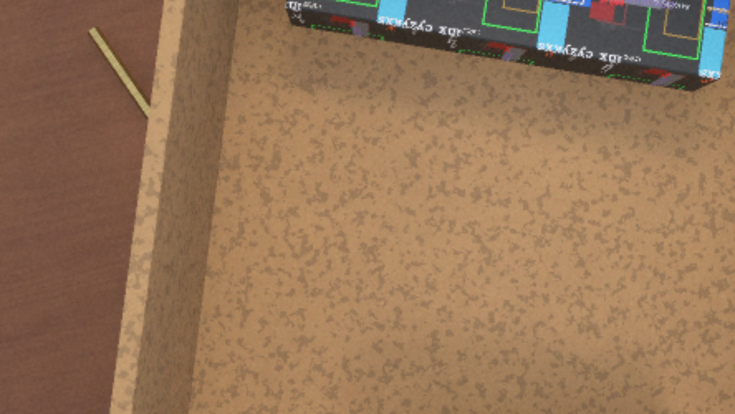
the box seen at x=509, y=2 camera depth (centimetres): 41.1
estimated depth of the spot at pixel x=292, y=141 (centimetres): 44.6
measured depth of the spot at pixel x=404, y=25 (centimetres): 41.1
depth of the spot at pixel x=351, y=199 (centimetres): 44.5
distance from the box seen at x=509, y=2 to the spot at pixel x=292, y=141 (centimetres): 12.3
the spot at pixel x=191, y=219 distance to camera (centimetres): 39.1
the spot at pixel x=230, y=335 z-depth (centimetres): 44.2
